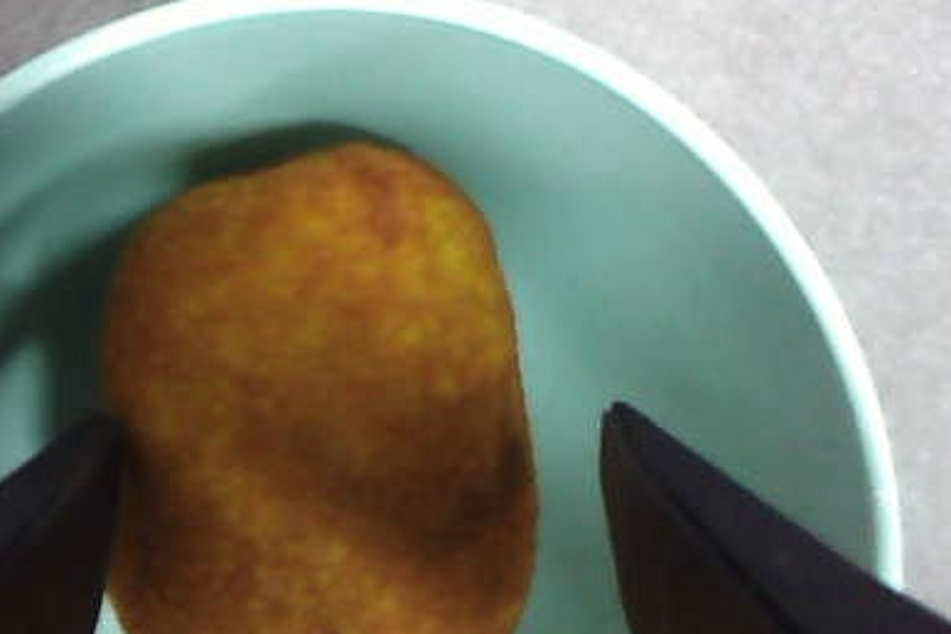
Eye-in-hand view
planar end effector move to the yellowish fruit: 6 mm to the left; 4 mm up
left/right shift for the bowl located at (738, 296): 43 mm to the right
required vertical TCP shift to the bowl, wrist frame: 11 mm up
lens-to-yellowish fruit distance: 118 mm
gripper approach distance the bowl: 14 mm
